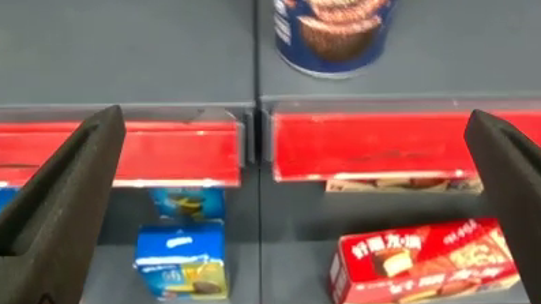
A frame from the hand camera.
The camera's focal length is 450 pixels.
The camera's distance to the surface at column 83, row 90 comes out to 25.5 centimetres.
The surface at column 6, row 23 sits 28.7 centimetres from the camera.
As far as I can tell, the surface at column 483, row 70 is 26.2 centimetres from the camera.
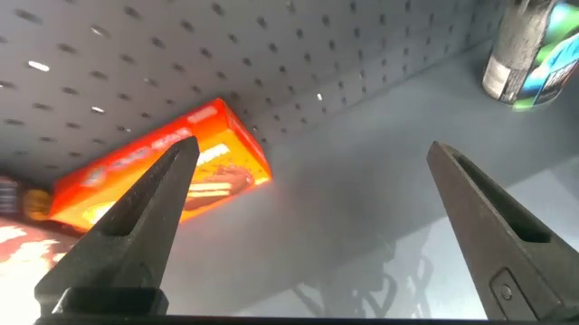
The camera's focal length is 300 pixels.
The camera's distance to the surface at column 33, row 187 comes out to 26.3 centimetres.
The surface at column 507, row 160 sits 26.8 centimetres from the camera.
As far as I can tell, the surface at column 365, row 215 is 27.8 centimetres from the camera.
